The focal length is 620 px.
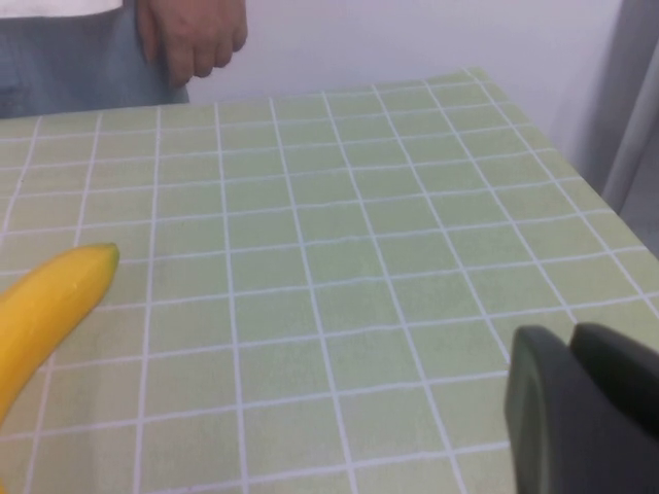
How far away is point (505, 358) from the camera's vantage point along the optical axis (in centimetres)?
38.4

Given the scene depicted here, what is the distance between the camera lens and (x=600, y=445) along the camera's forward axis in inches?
2.93

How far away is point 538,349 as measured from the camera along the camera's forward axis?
0.106 m

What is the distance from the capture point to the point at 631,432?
7.8 centimetres

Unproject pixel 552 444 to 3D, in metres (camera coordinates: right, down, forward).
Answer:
(0.027, 0.022, 0.075)

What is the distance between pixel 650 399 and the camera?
0.088 metres

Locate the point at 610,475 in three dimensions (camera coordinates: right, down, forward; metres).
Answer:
(0.030, 0.023, 0.066)

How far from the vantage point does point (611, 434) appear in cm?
7.7

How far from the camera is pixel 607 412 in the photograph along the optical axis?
84 mm

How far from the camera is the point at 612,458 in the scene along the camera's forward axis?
0.233 feet

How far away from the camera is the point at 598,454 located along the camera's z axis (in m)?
0.072
